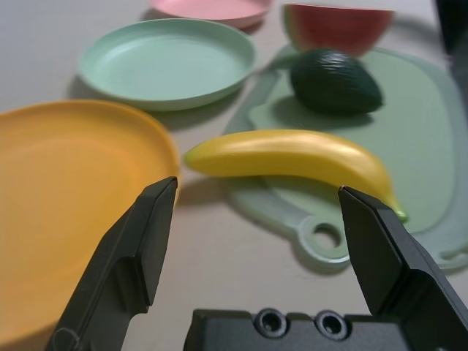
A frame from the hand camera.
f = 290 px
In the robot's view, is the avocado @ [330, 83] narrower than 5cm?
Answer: no
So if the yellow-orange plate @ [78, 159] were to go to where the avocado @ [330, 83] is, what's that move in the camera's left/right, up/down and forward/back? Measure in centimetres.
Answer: right 20.7cm, up 6.7cm, forward 2.3cm
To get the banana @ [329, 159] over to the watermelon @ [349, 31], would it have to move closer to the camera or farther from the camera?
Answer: farther
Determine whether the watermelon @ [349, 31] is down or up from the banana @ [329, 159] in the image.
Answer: up
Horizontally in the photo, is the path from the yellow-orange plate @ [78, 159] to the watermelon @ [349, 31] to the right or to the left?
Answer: right
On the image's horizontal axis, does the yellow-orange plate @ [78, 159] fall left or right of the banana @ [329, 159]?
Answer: left
